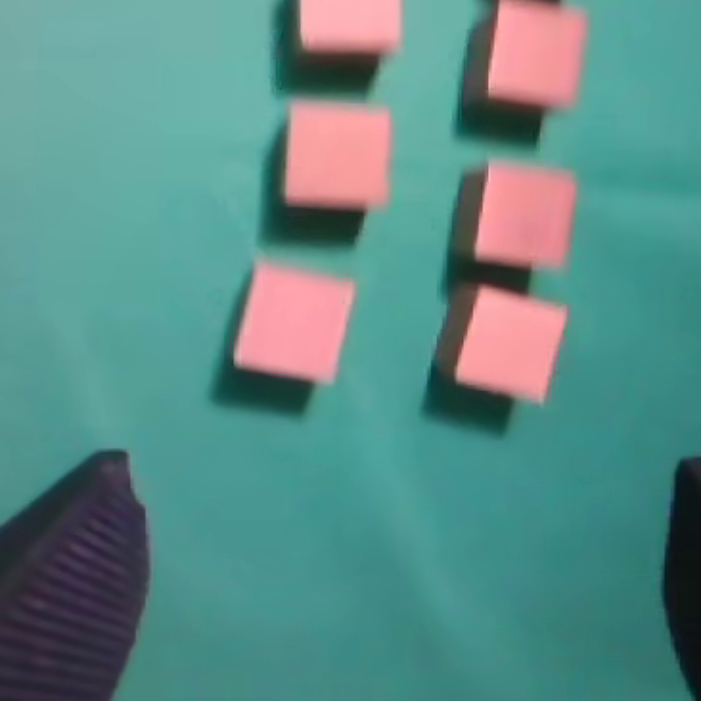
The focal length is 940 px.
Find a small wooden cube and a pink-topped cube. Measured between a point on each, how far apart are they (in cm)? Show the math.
Small wooden cube: pixel (514, 207), depth ≈ 29.1 cm
Pink-topped cube: pixel (297, 311), depth ≈ 28.2 cm
Difference across the image ≈ 7.3 cm
Depth difference = 29.1 − 28.2 = 0.9 cm
Total distance = √(difference across the image² + depth difference²) = √(7.3² + 0.9²) = 7.4 cm
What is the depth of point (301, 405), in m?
0.307
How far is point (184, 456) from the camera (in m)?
0.299
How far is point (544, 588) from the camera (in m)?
0.324
